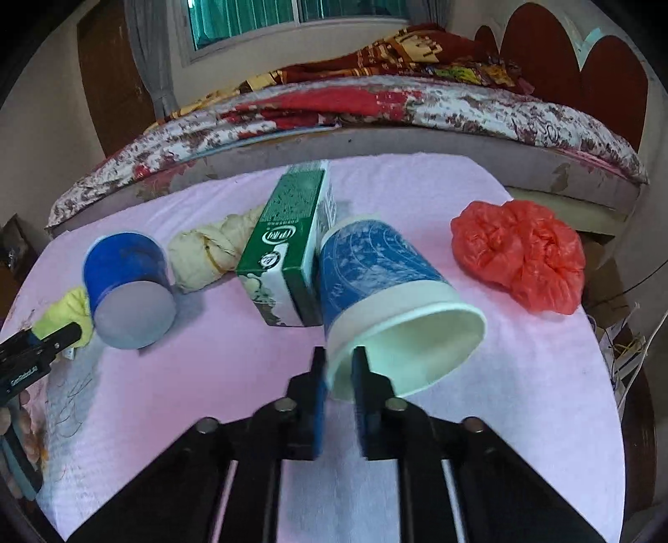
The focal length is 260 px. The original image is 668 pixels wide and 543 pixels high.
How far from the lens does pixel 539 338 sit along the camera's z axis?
0.128m

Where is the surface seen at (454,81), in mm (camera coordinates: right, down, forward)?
(487, -849, 715)

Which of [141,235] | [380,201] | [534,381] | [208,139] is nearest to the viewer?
[534,381]

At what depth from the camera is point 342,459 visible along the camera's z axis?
10.7 centimetres

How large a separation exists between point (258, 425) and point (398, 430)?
4.4cm

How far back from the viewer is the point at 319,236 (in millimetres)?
155

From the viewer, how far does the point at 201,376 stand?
0.144 meters

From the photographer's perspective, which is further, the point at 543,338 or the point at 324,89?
the point at 324,89

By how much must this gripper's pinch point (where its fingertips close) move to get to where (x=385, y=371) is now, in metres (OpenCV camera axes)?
(0.025, 0.008, 0.001)

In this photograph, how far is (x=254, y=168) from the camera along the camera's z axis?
0.388 metres

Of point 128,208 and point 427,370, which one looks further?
point 128,208

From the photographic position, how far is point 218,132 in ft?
1.159

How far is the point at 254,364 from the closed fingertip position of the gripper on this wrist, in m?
0.055

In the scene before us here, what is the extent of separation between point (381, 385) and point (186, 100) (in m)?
2.173

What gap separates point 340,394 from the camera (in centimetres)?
11.0

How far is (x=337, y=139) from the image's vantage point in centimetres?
35.6

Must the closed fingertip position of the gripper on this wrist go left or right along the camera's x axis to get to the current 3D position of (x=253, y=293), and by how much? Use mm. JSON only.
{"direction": "left", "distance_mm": 46}

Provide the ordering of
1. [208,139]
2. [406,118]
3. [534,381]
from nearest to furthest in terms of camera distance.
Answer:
1. [534,381]
2. [406,118]
3. [208,139]

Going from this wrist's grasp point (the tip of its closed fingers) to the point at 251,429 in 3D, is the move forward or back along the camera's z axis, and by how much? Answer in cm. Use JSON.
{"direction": "back", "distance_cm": 6.3}

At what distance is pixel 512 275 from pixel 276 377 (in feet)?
0.522

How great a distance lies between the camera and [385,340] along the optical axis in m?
0.137

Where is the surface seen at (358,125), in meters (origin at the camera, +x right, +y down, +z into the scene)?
(0.035, -0.256, 0.345)

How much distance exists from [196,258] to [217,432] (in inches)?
5.99

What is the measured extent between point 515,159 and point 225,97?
3.844 feet

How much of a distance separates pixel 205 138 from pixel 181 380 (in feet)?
1.351

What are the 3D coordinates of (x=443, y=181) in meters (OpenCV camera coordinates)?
(0.123, -0.123, 0.261)

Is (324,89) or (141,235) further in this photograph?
(324,89)
